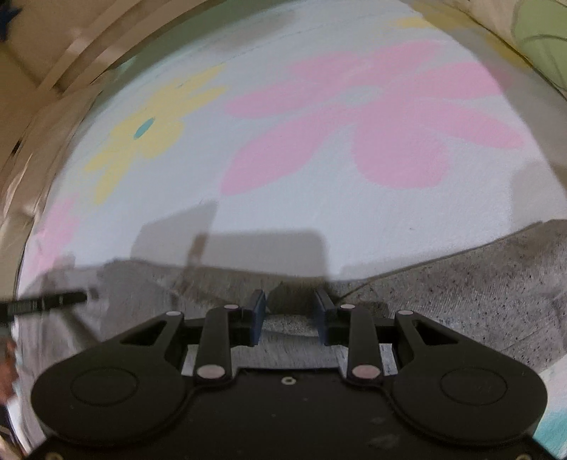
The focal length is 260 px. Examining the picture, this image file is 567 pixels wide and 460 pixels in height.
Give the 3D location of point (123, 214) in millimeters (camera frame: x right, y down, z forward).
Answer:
(-188, -23, 251)

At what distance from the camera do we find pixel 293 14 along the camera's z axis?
326mm

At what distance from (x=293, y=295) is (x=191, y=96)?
1.000 feet

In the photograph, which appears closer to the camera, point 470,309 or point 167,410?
point 167,410

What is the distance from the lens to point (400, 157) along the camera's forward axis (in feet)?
0.530

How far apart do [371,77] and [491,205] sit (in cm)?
15.9

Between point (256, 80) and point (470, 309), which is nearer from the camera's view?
point (470, 309)

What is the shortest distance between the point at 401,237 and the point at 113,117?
21.92 inches

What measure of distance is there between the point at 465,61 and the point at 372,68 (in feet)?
0.346

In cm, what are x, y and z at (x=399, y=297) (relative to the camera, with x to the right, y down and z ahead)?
(5.5, 3.2, 12.0)

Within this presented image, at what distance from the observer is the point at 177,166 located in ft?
0.800

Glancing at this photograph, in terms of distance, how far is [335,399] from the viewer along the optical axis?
0.048 metres

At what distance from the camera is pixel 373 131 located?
177 mm

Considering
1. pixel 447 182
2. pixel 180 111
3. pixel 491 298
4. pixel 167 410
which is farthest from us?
pixel 180 111

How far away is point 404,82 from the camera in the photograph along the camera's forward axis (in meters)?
0.188

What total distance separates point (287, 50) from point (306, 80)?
0.297 feet

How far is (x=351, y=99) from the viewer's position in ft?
0.651

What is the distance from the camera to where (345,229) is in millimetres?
157

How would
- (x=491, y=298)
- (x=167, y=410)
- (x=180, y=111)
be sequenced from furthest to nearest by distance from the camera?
1. (x=180, y=111)
2. (x=491, y=298)
3. (x=167, y=410)

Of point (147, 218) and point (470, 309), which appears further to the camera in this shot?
point (147, 218)

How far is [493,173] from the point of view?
132mm

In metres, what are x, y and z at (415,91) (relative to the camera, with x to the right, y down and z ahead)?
(0.108, -0.123, 0.180)

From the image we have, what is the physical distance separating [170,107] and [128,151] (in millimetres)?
87
